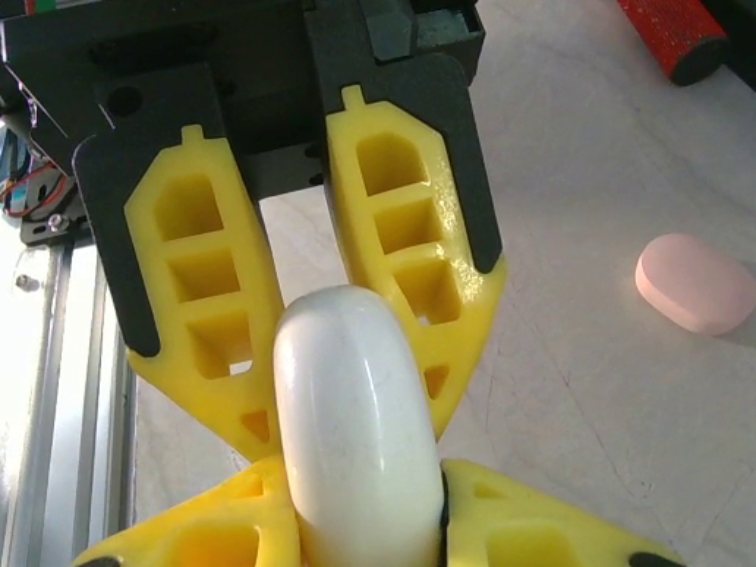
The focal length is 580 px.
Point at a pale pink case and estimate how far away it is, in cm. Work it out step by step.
Position in the image: (696, 283)
Edge pixels: (673, 322), (716, 249)
Size in pixels = sqrt((716 - 673)**2 + (322 - 249)**2) = 85 px
Real size ~ 4.4 cm
Depth = focal length * real size / size in pixels = 580 * 4.4 / 85 = 30.0 cm
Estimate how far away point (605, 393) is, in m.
0.305
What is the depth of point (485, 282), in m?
0.101
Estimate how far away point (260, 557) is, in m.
0.064
